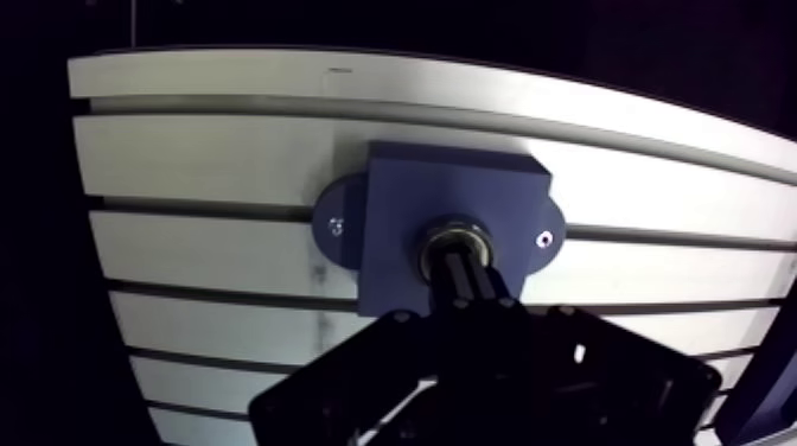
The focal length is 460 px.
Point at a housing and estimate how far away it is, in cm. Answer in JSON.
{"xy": [451, 178], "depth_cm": 17.5}
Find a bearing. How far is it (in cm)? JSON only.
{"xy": [454, 223], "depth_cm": 17.8}
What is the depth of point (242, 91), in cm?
17.9
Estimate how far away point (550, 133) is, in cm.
19.9
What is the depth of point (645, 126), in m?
0.192
